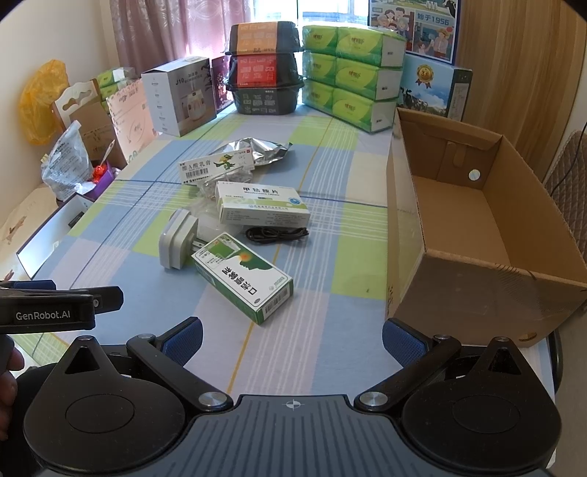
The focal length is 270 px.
Input: the depth at the surface at (x=77, y=380)?
(a) 8.4 cm
(b) 14.1 cm
(c) 5.0 cm
(d) 3.0 cm
Output: c
Input: Is the surface at (x=363, y=84) less than 20 cm away from where the picture was taken?
(a) No
(b) Yes
Output: a
Input: What's the range from the camera to the surface at (x=380, y=55)?
(a) 78.8 cm
(b) 43.5 cm
Output: b
Input: how about the surface at (x=453, y=198), is it farther than 20 cm from the camera
(a) No
(b) Yes
Output: b
Input: Is the surface at (x=282, y=291) less than 10 cm away from where the picture was taken?
(a) Yes
(b) No
Output: b
Input: How much distance separates the camera from the surface at (x=250, y=21)?
(a) 60.6 cm
(b) 107.1 cm
Output: b
Input: I'd like the distance from the camera to the surface at (x=128, y=102).
(a) 148.4 cm
(b) 218.5 cm
(c) 100.8 cm
(d) 68.5 cm
Output: c
Input: What is the direct line distance between the surface at (x=363, y=84) and the surface at (x=250, y=21)?
(a) 110.7 cm
(b) 435.9 cm
(c) 865.0 cm
(d) 219.6 cm
Output: a
